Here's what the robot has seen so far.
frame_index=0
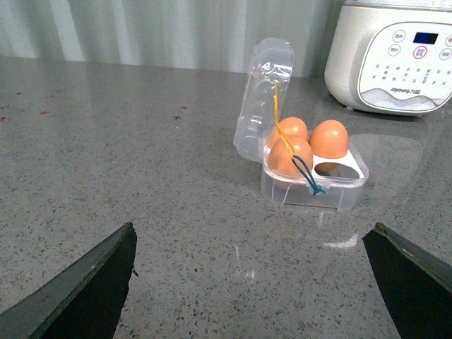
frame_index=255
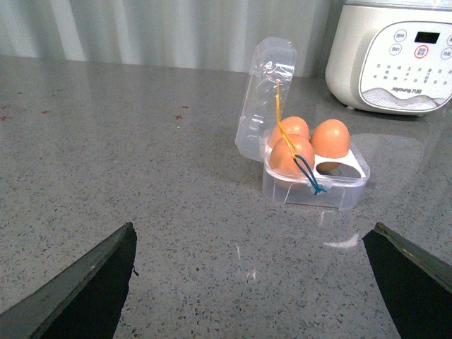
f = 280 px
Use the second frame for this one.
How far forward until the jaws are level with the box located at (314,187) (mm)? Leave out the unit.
124
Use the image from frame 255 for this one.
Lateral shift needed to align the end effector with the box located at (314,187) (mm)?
66 right
